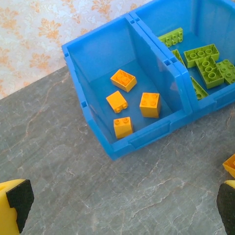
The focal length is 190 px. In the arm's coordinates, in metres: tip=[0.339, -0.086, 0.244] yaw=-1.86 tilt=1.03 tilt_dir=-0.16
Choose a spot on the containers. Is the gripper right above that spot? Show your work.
Containers: at (74, 49)
Where the gripper would land: (161, 222)
Gap right in the picture ≈ -0.134 m
Gap up in the picture ≈ 0.309 m
Picture right, in the arm's axes = (cos(yaw), sin(yaw)) = (cos(-1.86), sin(-1.86)) = (-0.285, -0.958)
Picture up, in the arm's axes = (-sin(yaw), cos(yaw)) = (0.958, -0.285)
Move = gap right × picture right + gap up × picture up = -0.134 × (-0.285, -0.958) + 0.309 × (0.958, -0.285) = (0.334, 0.040) m
Goal = tip + move = (0.339, -0.086) + (0.334, 0.040) = (0.673, -0.046) m
Length of the move = √(0.334² + 0.040²) = 0.336 m
Lined up (within 0.02 m)? 0.336 ≥ 0.02, so no
